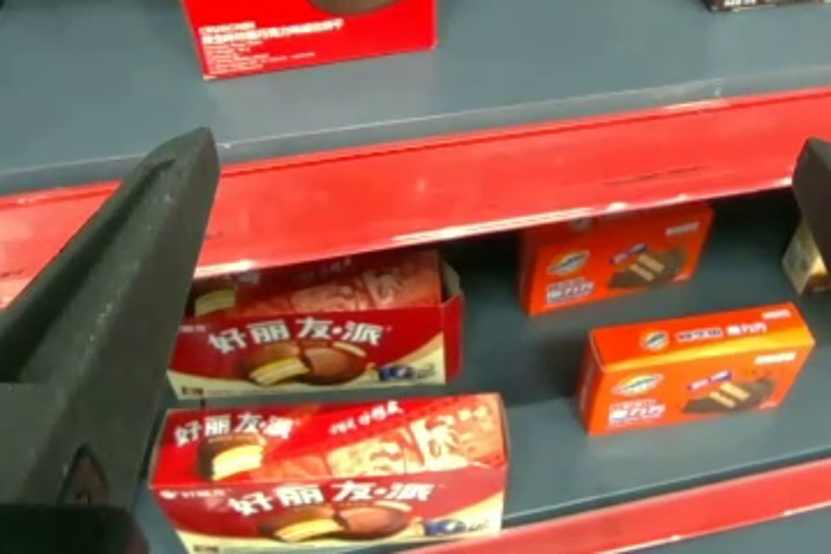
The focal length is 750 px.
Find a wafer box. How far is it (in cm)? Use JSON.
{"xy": [689, 368], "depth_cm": 56.7}
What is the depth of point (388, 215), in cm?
29.3
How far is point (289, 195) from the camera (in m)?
0.282
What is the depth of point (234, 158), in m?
0.279
